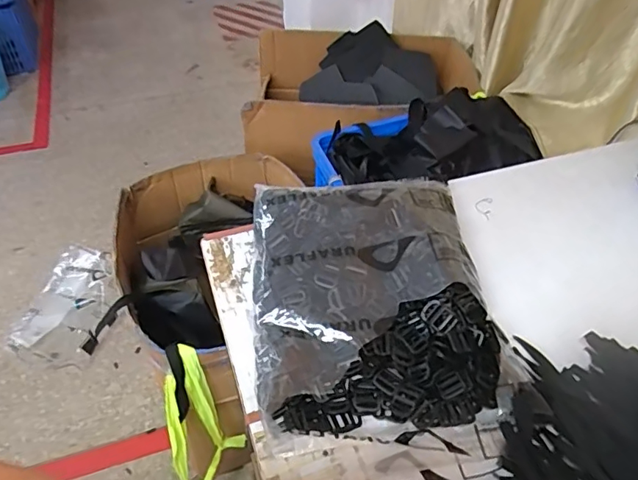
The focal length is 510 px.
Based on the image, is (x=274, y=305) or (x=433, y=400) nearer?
(x=433, y=400)

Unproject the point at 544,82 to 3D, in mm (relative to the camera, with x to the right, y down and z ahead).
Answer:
(486, -338, 1106)

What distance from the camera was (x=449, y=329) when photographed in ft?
1.759

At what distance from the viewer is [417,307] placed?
55.5 cm

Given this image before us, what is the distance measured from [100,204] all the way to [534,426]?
1591 millimetres

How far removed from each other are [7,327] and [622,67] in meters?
1.595

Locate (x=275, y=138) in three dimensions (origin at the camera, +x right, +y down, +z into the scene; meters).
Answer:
(-0.107, -0.247, 1.256)

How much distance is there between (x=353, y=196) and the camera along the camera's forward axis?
64.7cm

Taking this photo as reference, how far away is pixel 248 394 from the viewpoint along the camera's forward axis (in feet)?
1.702

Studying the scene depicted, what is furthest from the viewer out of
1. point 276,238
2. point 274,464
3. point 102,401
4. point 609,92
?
point 102,401

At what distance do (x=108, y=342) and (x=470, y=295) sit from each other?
1124 mm

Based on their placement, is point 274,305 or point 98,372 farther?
point 98,372

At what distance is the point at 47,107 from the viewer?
79.35 inches

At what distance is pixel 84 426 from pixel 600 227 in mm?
1196

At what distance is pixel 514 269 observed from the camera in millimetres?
687

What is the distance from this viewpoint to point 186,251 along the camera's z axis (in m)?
1.203

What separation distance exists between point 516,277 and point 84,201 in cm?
150.4

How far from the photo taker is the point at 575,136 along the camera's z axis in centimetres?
112.9

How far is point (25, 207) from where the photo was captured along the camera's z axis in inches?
67.26

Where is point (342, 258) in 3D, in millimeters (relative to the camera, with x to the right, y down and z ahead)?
(27, 21, 588)

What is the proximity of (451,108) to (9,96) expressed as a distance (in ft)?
6.466

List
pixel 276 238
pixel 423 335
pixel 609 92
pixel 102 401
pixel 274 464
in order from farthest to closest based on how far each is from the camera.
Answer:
1. pixel 102 401
2. pixel 609 92
3. pixel 276 238
4. pixel 423 335
5. pixel 274 464

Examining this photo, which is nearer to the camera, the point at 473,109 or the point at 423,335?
the point at 423,335
